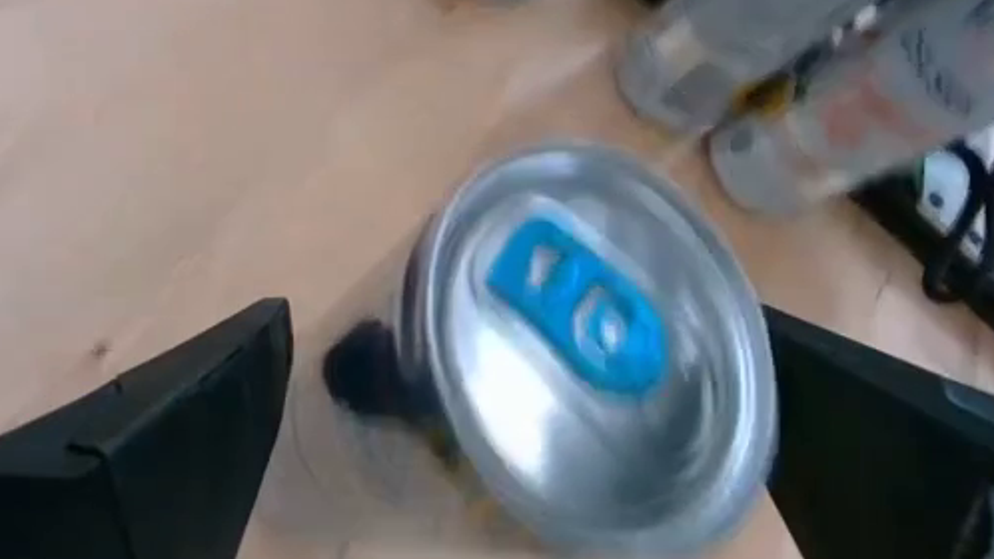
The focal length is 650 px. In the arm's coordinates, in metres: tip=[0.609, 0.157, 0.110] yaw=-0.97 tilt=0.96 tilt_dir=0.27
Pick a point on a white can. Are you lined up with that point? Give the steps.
White can: pixel (971, 56)
Where the gripper would land if lowered vertically: (497, 342)
Offset right in the image ≈ 0.158 m
Offset up in the image ≈ 0.109 m
Image right, in the arm's axes = (cos(yaw), sin(yaw)) = (cos(-0.97), sin(-0.97)) = (0.565, -0.825)
Image up, in the arm's axes = (-sin(yaw), cos(yaw)) = (0.825, 0.565)
Move = offset right * image right + offset up * image up = 0.158 * (0.565, -0.825) + 0.109 * (0.825, 0.565) = (0.179, -0.069) m
Goal = tip + move = (0.609, 0.157) + (0.179, -0.069) = (0.788, 0.088) m
Distance to move = sqrt(0.179^2 + (-0.069)^2) = 0.192 m
Lined up (within 0.02 m)? 0.192 >= 0.02, so no
